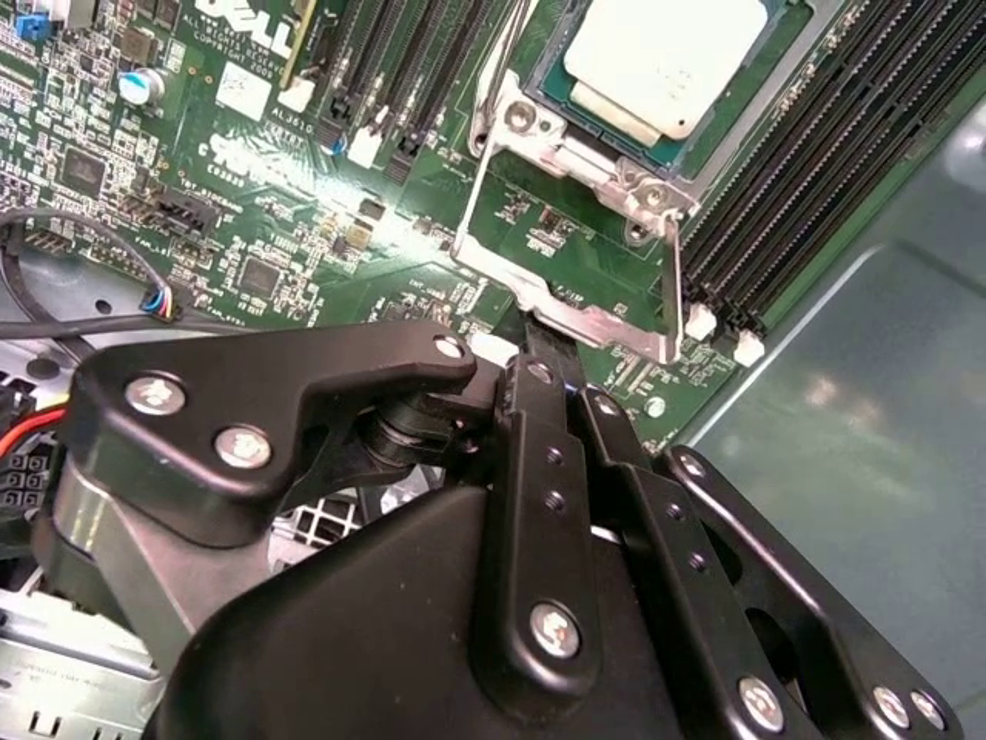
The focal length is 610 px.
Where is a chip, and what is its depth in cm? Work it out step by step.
Pixel: (83, 173)
Edge pixels: (64, 165), (101, 179)
Apparent size = √((101 - 64)² + (179 - 165)²) = 40 px
Actual size ≈ 1.1 cm
Distance = focal length × actual size / apparent size = 610 × 1.1 / 40 = 16.8 cm
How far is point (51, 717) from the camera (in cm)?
19.1
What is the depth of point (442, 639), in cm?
6.4
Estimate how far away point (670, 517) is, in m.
0.094
